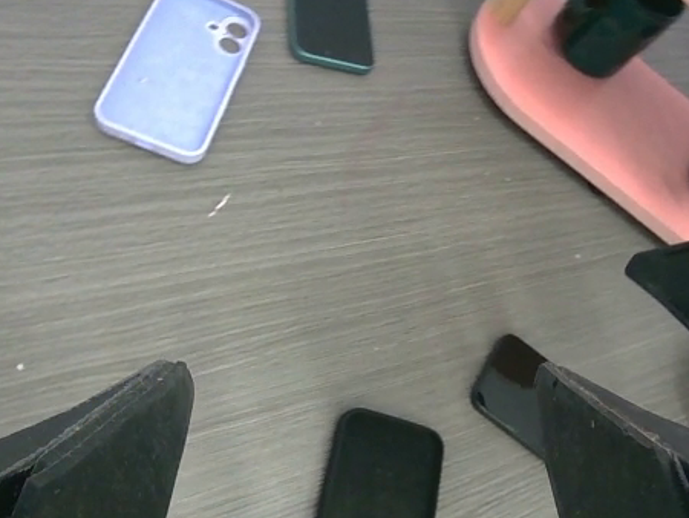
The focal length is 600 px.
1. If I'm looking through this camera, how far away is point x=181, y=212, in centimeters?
41.1 cm
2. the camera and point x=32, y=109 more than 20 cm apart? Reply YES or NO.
YES
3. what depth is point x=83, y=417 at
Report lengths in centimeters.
10.7 cm
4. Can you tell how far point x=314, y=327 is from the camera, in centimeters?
40.8 cm
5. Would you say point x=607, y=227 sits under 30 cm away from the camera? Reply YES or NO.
NO
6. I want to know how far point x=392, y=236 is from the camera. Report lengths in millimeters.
461 mm
